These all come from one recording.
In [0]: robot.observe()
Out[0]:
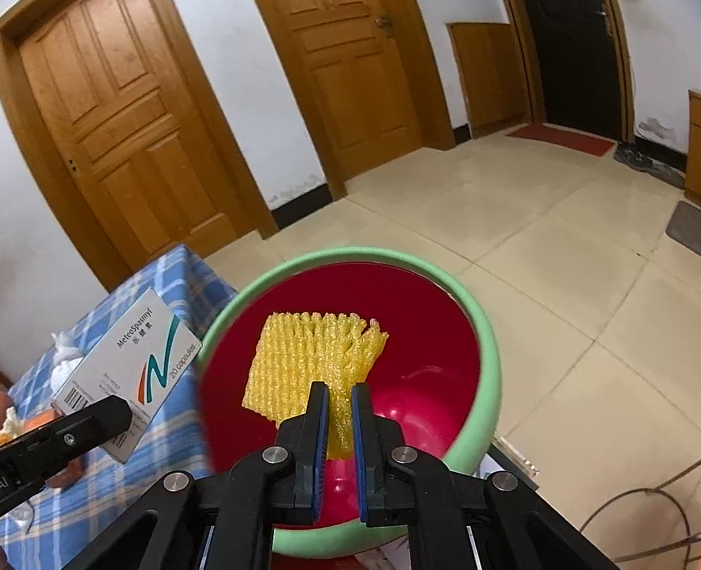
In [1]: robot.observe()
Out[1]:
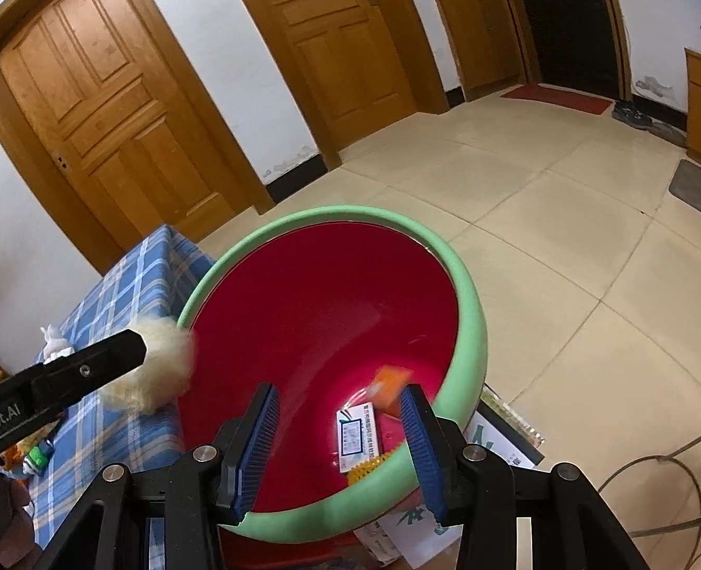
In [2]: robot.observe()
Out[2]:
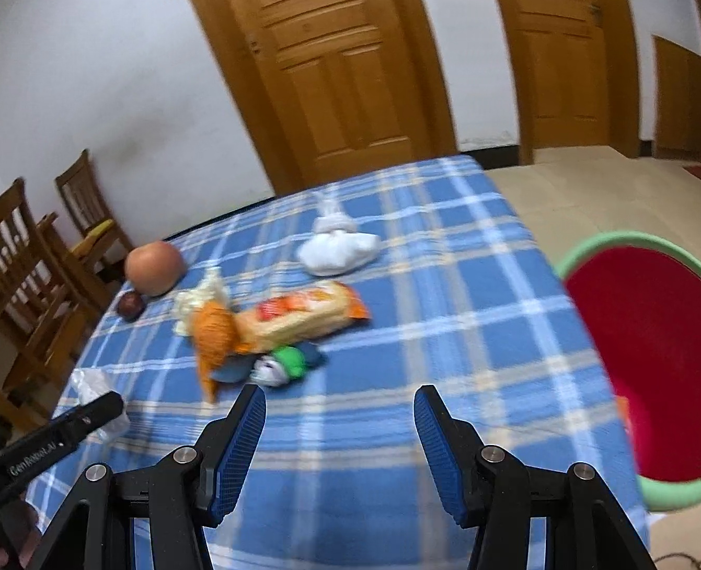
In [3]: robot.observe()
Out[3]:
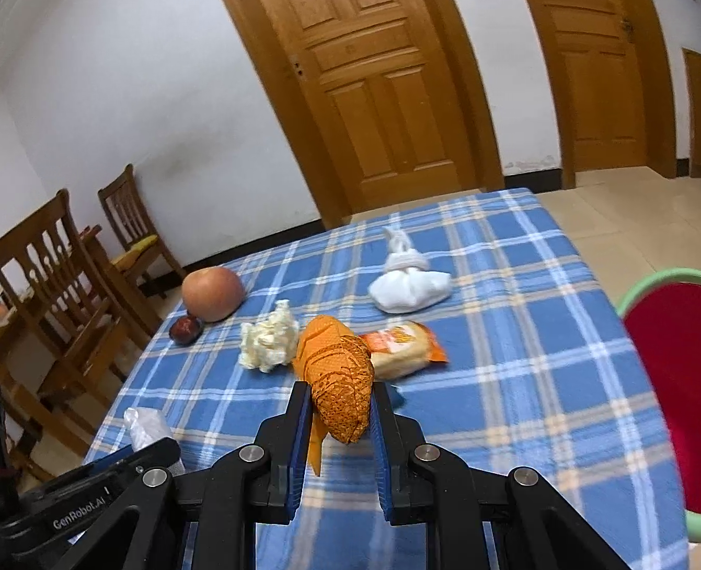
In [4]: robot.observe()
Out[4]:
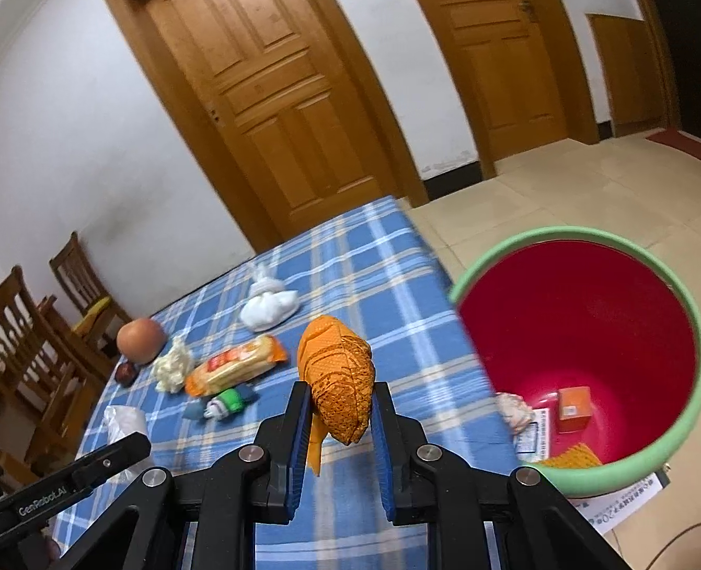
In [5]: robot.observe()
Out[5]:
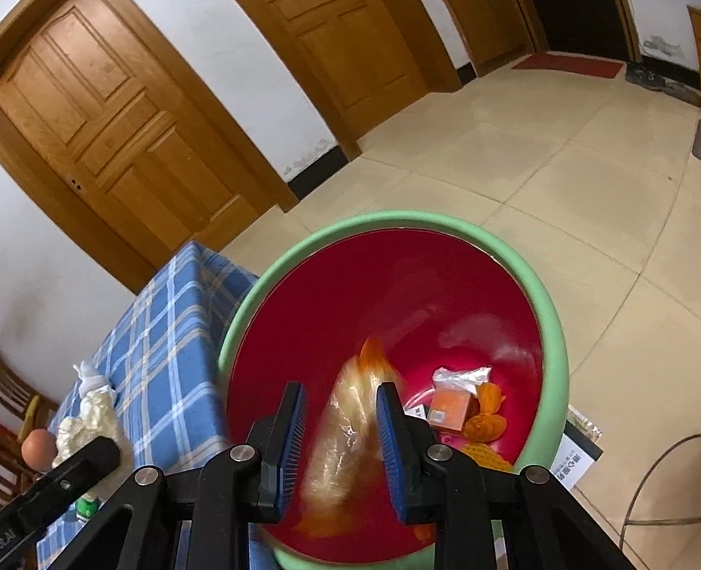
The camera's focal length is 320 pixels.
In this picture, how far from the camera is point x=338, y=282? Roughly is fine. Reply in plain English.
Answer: 0.3 metres.
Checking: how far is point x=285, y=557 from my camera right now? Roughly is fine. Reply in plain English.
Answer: 0.1 metres, roughly.
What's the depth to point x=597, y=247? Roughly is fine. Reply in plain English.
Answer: 0.7 metres from the camera.
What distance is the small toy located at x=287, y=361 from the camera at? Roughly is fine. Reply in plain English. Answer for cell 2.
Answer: 0.2 metres from the camera.
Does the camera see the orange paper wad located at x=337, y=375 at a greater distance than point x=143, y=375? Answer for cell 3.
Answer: No.
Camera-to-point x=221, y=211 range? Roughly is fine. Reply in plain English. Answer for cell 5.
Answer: Depth: 1.7 metres.
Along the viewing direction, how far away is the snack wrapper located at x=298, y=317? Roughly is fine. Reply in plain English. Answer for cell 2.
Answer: Close to 0.2 metres.
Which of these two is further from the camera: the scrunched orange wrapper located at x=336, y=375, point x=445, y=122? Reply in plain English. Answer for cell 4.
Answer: Point x=445, y=122 is deeper.
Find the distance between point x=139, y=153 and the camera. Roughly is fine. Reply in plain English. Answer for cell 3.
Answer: I'd estimate 1.5 metres.
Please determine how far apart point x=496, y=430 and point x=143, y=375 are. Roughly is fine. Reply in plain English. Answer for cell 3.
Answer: They're about 0.4 metres apart.
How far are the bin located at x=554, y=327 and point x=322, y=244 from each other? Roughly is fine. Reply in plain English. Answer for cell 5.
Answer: About 0.2 metres, straight-line.
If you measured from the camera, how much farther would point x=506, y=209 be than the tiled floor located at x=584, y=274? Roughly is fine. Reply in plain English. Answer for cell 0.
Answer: Approximately 0.4 metres.
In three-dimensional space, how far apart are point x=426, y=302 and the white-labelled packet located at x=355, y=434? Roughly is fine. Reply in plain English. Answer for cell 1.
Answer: Around 0.2 metres.
